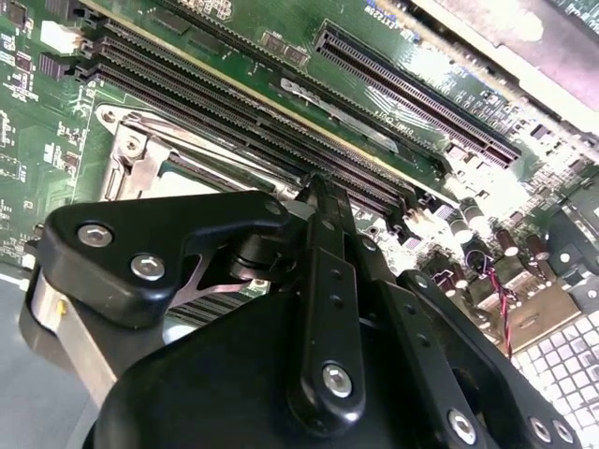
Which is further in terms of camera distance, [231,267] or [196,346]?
[231,267]

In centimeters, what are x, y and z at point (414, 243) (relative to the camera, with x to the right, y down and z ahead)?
(5.1, 1.0, 16.2)

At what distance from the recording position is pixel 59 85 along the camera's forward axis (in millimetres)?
142

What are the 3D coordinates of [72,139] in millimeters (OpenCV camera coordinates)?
(-96, -35, 156)

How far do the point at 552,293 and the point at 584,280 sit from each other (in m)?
0.016

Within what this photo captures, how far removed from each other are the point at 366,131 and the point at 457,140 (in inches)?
1.76

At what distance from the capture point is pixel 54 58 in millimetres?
119

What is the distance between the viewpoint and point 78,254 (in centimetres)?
6.9

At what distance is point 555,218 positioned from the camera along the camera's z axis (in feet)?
0.570

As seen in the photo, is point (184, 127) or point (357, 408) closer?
point (357, 408)

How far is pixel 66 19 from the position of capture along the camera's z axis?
109 millimetres

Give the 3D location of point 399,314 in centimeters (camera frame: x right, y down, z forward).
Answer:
(2.4, 2.2, 8.9)

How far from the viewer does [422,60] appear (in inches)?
5.17

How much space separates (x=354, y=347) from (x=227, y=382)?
0.026 m

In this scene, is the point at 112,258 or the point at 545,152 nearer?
the point at 112,258

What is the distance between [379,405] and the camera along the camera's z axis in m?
0.072

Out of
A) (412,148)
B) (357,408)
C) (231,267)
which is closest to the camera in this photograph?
(357,408)

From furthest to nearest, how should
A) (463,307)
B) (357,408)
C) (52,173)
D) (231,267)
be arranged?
(463,307) → (52,173) → (231,267) → (357,408)

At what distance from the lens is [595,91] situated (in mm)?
67

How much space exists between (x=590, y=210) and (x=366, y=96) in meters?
0.108

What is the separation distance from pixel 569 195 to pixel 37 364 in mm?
267

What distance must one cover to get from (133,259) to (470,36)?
75 millimetres

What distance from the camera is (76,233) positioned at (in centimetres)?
7.3
